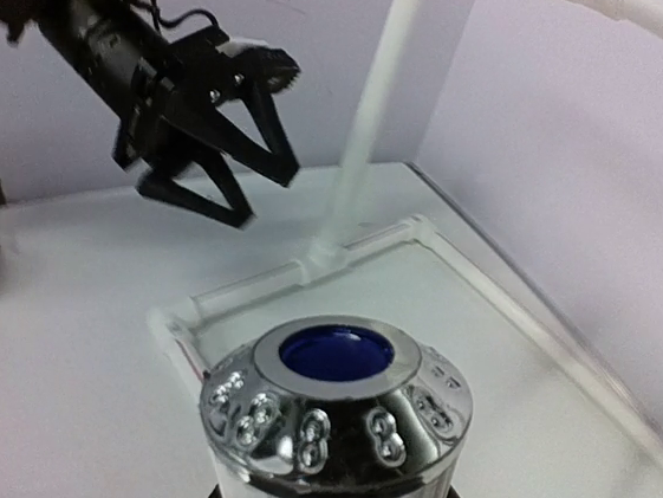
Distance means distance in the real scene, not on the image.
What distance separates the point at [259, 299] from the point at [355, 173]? Around 16.8 cm.
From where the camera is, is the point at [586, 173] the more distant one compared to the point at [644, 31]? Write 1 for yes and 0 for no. 1
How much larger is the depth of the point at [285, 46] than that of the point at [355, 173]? Close to 13.2 cm.
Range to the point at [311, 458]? 4.9 cm or so.
